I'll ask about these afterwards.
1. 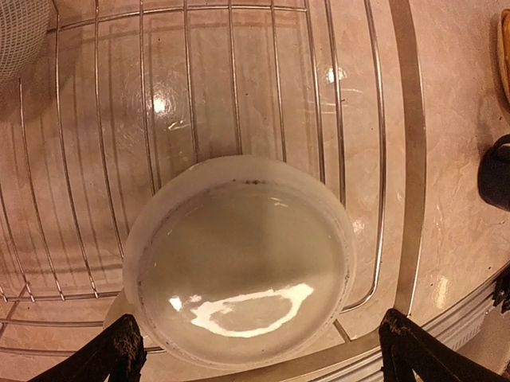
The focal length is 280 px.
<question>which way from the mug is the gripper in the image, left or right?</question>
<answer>left</answer>
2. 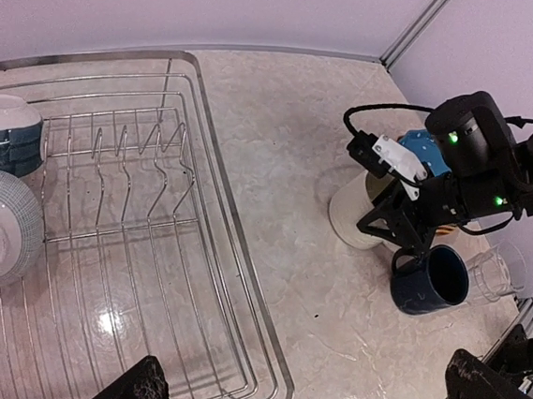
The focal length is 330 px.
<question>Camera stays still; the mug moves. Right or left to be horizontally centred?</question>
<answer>left</answer>
